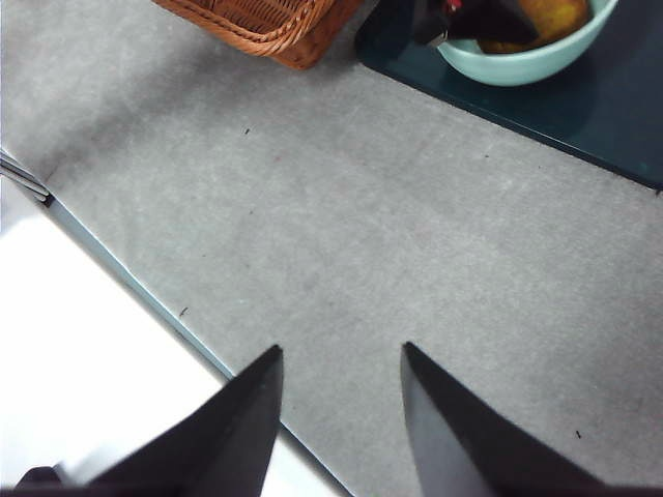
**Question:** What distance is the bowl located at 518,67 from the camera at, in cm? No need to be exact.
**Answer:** 28 cm.

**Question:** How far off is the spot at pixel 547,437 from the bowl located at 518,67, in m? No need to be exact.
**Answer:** 0.21 m.

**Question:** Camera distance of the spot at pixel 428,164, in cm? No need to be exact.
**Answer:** 33 cm.

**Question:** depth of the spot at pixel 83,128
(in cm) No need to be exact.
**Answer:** 46 cm.

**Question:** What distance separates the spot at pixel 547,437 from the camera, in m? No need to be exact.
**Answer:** 0.26 m.

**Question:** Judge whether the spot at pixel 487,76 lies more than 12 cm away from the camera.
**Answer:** Yes.

